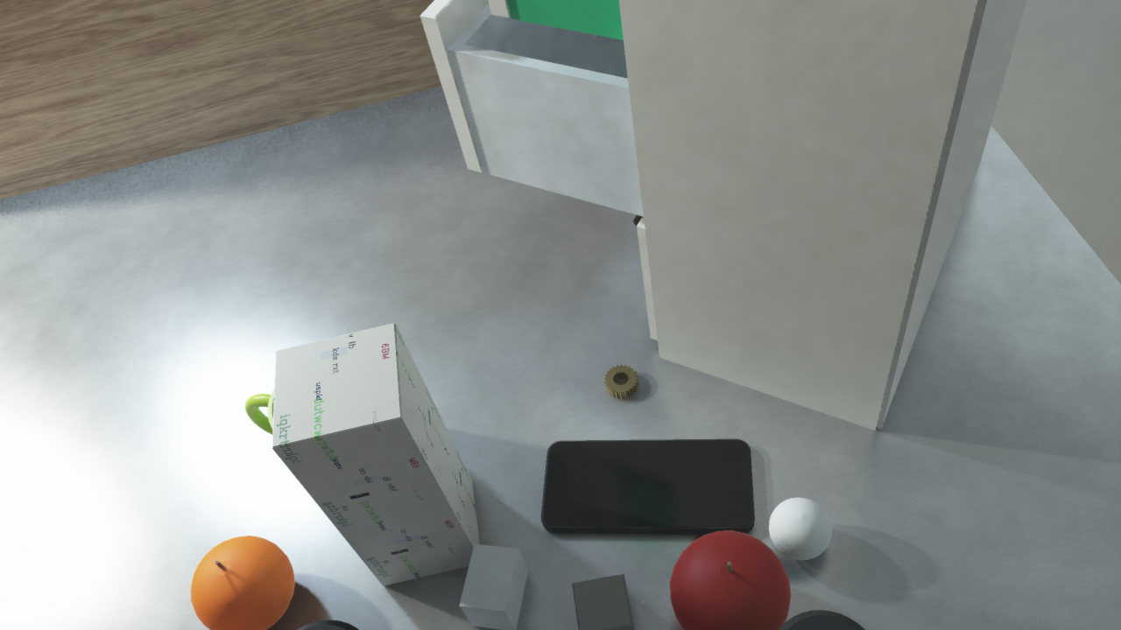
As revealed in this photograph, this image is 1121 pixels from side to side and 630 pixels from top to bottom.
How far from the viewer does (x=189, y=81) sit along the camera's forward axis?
35.69 inches

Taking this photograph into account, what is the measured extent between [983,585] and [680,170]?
1.063 ft

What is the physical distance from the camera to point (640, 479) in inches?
25.20

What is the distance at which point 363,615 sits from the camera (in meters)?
0.618

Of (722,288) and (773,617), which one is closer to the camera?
(773,617)

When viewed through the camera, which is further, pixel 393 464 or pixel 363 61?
pixel 363 61

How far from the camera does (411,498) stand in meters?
0.542

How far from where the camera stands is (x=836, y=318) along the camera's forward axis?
0.572m

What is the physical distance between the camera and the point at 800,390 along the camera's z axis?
653 millimetres

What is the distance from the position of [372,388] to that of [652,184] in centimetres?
21.1

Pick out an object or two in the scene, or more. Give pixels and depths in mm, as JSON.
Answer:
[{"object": "block", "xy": [494, 587], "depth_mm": 577}, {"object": "phone", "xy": [648, 486], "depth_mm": 636}]

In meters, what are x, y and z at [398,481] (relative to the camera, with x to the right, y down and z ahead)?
(-0.095, 0.097, 0.525)

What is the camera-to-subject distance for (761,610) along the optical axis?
20.56 inches

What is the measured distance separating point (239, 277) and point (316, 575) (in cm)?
32.0

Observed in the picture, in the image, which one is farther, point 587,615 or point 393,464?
point 587,615

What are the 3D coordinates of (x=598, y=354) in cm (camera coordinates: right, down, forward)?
(3.1, 3.2, 72.3)

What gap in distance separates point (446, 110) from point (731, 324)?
0.452m

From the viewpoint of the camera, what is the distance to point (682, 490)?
0.630 meters
